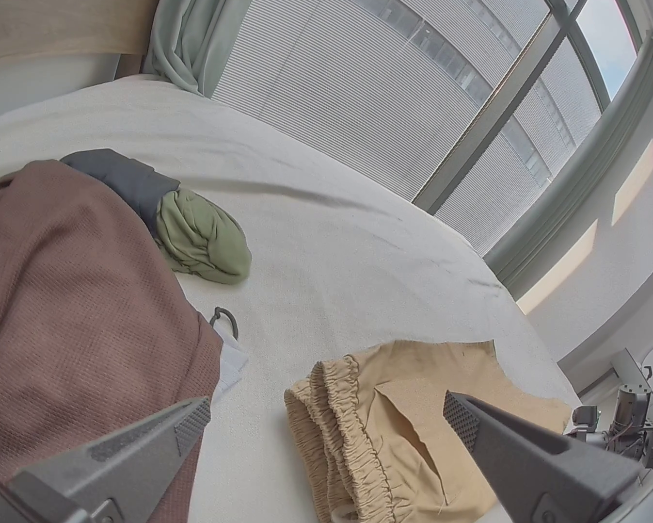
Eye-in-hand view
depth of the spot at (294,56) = 0.907 metres
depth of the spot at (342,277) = 0.391 metres
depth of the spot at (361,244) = 0.520 metres
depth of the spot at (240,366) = 0.202 metres
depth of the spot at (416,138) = 1.250 metres
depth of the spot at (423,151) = 1.309 metres
